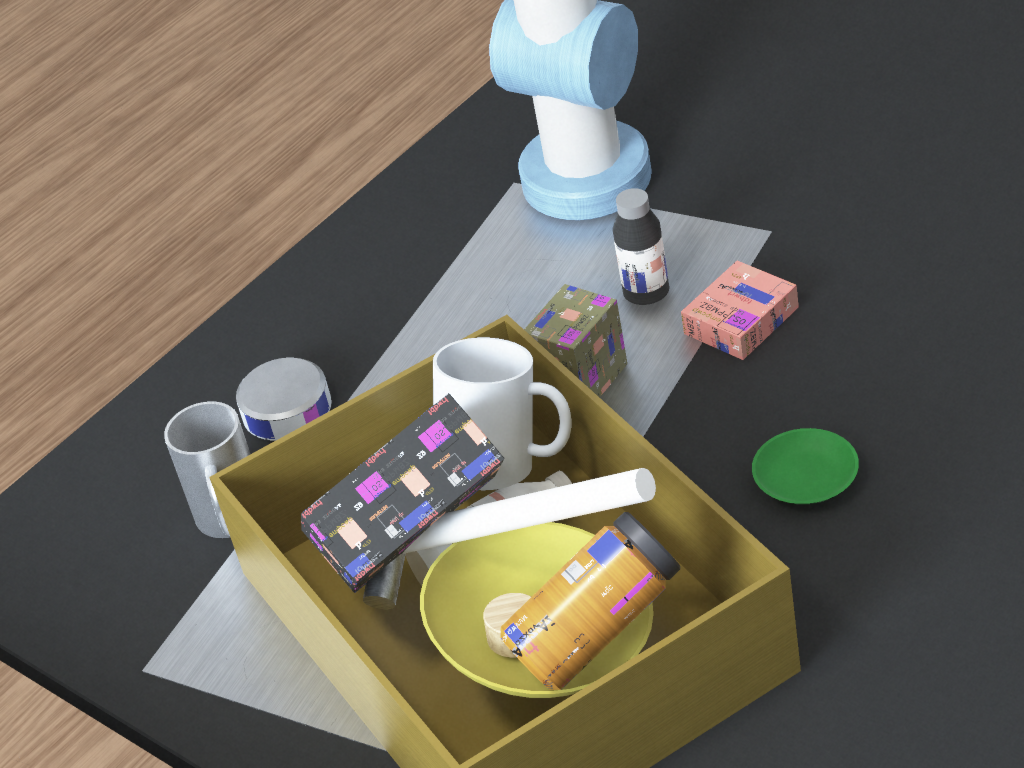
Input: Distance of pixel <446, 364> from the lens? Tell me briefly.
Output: It's roughly 1.88 metres from the lens.
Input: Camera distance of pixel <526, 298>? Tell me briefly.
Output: Close to 2.14 metres.
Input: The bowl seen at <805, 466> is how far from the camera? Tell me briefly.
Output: 1.91 metres, roughly.
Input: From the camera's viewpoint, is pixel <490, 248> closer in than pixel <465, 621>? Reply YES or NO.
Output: NO
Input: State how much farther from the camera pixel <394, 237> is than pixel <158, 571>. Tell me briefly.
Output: The gap is 0.30 metres.
